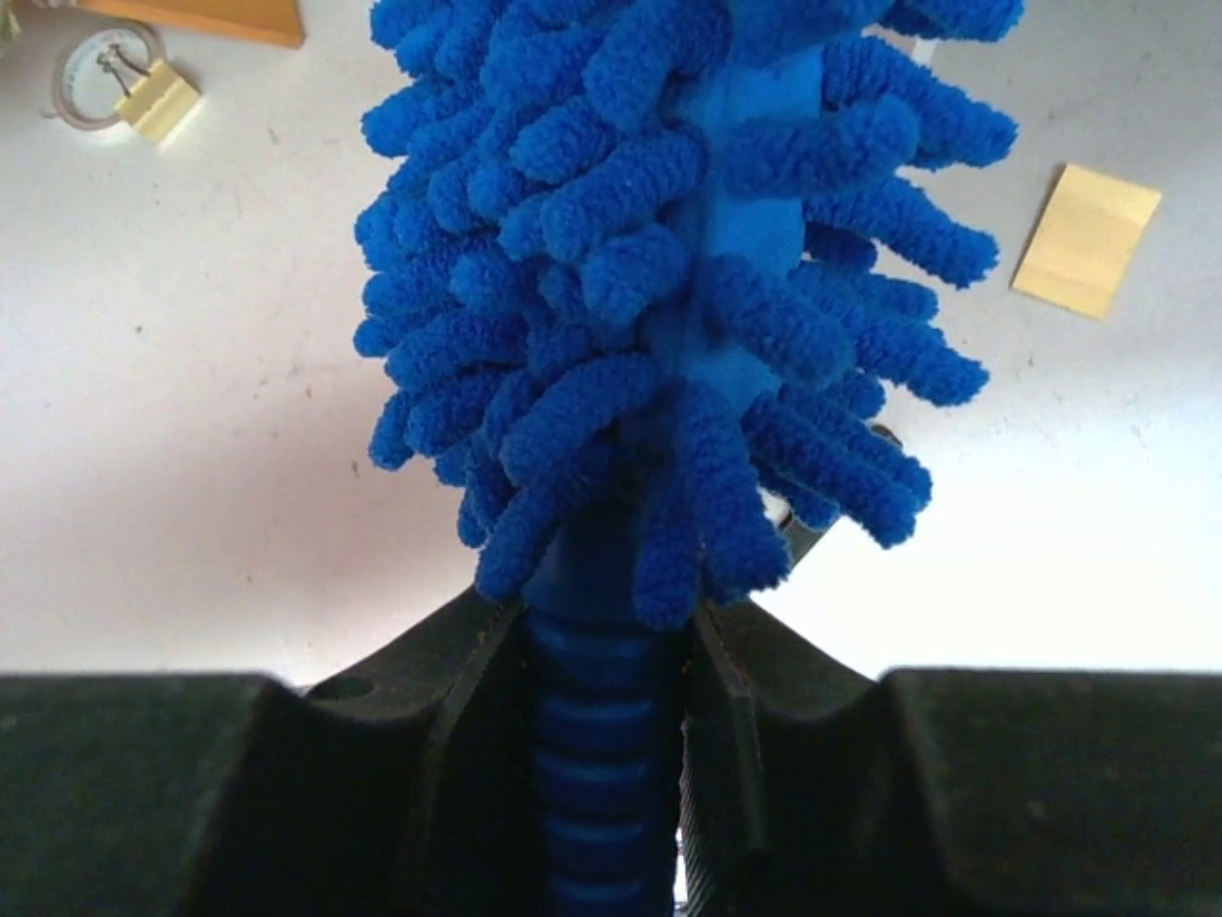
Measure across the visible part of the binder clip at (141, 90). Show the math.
Real size: about 4.9 cm
Edge pixels: (118, 114), (166, 65)
Size in pixels = sqrt((166 - 118)^2 + (114 - 65)^2) = 69 px
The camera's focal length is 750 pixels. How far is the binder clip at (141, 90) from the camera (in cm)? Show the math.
Distance = focal length * real size / size in pixels = 750 * 4.9 / 69 = 53.3 cm
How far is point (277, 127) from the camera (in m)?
0.532
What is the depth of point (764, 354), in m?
0.082
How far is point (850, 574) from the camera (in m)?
0.409
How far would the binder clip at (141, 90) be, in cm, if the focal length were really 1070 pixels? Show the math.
Distance = focal length * real size / size in pixels = 1070 * 4.9 / 69 = 76.0 cm
